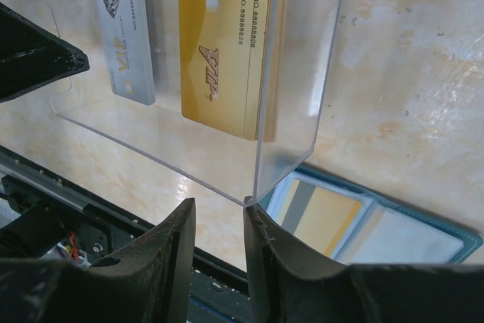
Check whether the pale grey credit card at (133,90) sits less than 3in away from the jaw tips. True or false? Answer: False.
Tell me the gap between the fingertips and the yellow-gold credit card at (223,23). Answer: 3.9in.
